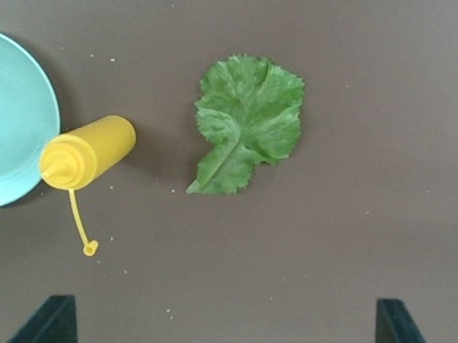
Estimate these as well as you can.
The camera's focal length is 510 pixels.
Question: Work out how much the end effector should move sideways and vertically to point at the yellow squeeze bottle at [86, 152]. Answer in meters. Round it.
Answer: To aim the arm at the yellow squeeze bottle at [86, 152], jog it 0.13 meters left and 0.01 meters up.

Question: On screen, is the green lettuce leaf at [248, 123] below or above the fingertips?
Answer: In the photo, the green lettuce leaf at [248, 123] is above the fingertips.

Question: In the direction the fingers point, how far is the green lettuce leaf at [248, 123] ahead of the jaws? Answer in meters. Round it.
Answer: Looking down the gripper's axis, the fingertips are behind the green lettuce leaf at [248, 123] by 0.39 meters.

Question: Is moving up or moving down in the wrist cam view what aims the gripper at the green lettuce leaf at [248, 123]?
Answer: For the jaws to point directly at the green lettuce leaf at [248, 123], the camera frame direction is up.

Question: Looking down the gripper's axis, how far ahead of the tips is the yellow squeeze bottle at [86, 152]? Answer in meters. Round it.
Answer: To be level with the yellow squeeze bottle at [86, 152], the gripper must still advance 0.26 meters.

